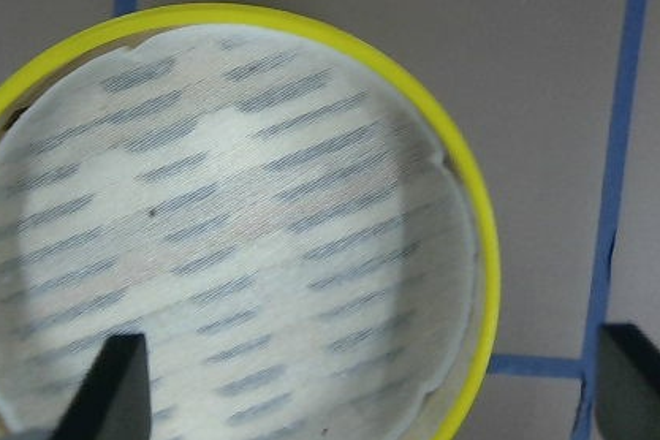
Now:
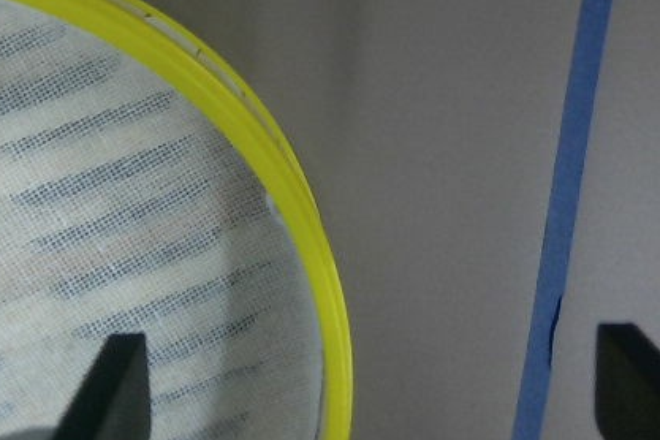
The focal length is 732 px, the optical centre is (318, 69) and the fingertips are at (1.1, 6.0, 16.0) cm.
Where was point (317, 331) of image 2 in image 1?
[471, 243]
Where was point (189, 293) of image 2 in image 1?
[377, 227]
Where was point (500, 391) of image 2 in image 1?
[575, 299]
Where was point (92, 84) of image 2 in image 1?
[317, 89]
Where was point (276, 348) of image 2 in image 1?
[435, 263]
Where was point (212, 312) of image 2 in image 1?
[393, 240]
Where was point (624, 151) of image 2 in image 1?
[654, 128]
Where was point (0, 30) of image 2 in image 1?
[262, 55]
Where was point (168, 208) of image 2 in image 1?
[364, 170]
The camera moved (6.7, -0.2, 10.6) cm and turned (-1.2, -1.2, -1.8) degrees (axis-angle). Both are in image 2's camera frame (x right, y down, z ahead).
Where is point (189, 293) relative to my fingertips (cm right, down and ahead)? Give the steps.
In image 1: (377, 227)
Lens distortion: small
With the camera's turn undone = (377, 227) rotated by (1.2, 1.2, 1.8) degrees = (387, 213)
Shift in x = 387 - 189 = 198 px
Pixels from centre = 387 - 318 = 69 px
Depth = (focal length * move right - pixels from centre * move ahead) / shift = (732 * 6.7 - 69 * 10.6) / 198 = (4904.4 - 731.4) / 198 = 4173 / 198 = 21.1 cm
Right of the camera = (x - centre x) * depth / focal length = (189 - 318) * 21.1 / 732 = -3.7 cm
Down from the camera = (y - centre y) * depth / focal length = (293 - 69) * 21.1 / 732 = 6.5 cm
Offset = (right, down, depth) - fingertips = (-3.7, 6.5, 21.1) - (1.1, 6.0, 16.0) = (-4.8, 0.5, 5.1) cm
Would closing now pinch that exact spot? no
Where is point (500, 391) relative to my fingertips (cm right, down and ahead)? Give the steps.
In image 1: (575, 299)
Lens distortion: small
With the camera's turn undone = (575, 299) rotated by (1.2, 1.2, 1.8) degrees = (583, 292)
Shift in y = 292 - 391 = -99 px
Pixels from centre = 292 - 69 = 223 px
Depth = (focal length * move down - pixels from centre * move ahead) / shift = (732 * (-0.2) - 223 * 10.6) / (-99) = (-146.4 - 2363.8) / (-99) = -2510.2 / (-99) = 25.4 cm
Right of the camera = (x - centre x) * depth / focal length = (500 - 318) * 25.4 / 732 = 6.3 cm
Down from the camera = (y - centre y) * depth / focal length = (391 - 69) * 25.4 / 732 = 11.2 cm
Offset = (right, down, depth) - fingertips = (6.3, 11.2, 25.4) - (1.1, 6.0, 16.0) = (5.2, 5.2, 9.4) cm
Would closing now pinch that exact spot? no
